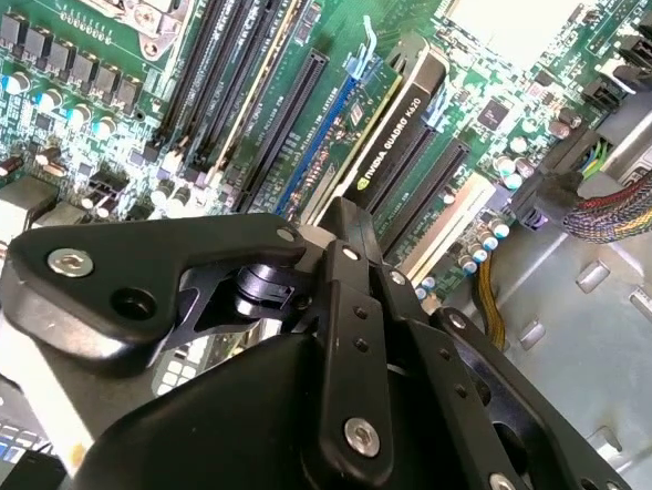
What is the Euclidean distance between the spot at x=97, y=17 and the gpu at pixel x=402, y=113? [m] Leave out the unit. 0.147
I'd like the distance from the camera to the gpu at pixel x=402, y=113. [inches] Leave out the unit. 5.4
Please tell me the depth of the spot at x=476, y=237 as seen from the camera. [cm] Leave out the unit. 24.4
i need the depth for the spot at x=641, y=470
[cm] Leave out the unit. 14.1
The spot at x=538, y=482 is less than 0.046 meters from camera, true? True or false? false
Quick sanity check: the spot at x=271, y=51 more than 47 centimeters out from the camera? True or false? false
